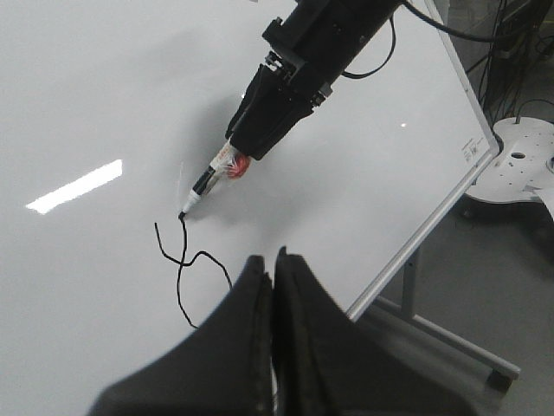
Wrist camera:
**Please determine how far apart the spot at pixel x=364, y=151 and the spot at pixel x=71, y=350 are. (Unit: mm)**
387

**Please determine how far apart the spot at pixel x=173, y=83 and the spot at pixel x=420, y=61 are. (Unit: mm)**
400

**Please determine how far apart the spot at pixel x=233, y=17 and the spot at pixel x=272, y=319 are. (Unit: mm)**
421

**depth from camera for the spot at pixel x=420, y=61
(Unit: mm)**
644

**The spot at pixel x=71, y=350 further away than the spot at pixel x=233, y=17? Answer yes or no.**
No

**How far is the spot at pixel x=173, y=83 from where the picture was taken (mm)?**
416

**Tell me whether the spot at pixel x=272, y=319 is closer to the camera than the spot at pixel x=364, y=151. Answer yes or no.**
Yes

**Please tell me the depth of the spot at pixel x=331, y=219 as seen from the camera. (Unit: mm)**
508

